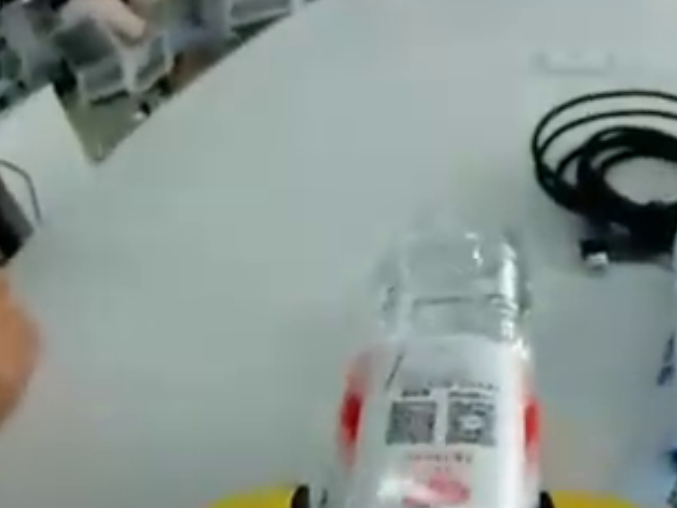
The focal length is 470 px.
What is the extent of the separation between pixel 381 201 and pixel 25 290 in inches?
11.95

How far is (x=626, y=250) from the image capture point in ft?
0.593

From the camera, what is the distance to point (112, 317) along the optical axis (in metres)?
0.263

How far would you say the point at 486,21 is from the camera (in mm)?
474

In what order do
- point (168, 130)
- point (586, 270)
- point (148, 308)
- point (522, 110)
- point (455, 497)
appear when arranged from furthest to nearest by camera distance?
point (168, 130) → point (522, 110) → point (148, 308) → point (586, 270) → point (455, 497)

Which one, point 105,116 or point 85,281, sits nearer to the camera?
point 85,281

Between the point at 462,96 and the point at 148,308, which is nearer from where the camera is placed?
the point at 148,308

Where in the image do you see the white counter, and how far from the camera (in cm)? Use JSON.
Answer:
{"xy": [279, 208], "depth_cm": 28.7}

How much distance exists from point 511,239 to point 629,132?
0.105 meters

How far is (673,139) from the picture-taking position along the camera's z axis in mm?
213

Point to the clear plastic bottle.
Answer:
[435,475]

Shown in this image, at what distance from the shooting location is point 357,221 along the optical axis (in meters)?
0.254

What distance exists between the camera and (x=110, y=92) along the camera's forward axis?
89.23 inches

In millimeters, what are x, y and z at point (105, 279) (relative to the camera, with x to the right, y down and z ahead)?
(-161, 15, 297)

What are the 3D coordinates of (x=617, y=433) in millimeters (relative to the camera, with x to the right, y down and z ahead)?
(90, 59, 127)

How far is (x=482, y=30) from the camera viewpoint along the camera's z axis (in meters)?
0.453

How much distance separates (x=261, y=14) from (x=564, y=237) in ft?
7.757

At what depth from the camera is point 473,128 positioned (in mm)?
295

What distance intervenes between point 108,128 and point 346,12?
2.601 m
